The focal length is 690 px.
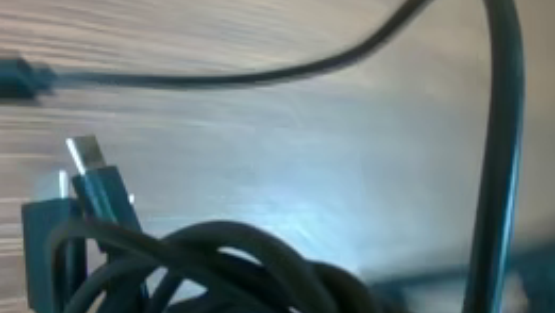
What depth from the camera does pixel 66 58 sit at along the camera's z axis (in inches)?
10.70

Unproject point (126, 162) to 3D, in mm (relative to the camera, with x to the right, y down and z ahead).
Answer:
(-55, 3, 280)

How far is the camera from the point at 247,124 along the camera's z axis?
31.5cm

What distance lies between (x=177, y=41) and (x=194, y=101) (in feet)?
0.079

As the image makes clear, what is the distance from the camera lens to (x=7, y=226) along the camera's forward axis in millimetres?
253

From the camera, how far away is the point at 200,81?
304 millimetres

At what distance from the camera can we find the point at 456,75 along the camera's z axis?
1.325 feet

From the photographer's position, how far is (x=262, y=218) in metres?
0.314

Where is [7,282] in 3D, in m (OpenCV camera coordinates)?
(-0.088, 0.043, 0.251)

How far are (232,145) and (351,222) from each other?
0.246 feet

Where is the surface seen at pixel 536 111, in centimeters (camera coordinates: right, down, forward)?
(17.7, -3.2, 45.4)

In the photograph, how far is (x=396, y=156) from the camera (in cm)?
36.8

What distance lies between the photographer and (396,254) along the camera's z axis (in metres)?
0.361

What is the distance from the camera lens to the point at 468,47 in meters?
0.415

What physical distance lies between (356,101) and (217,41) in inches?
3.16
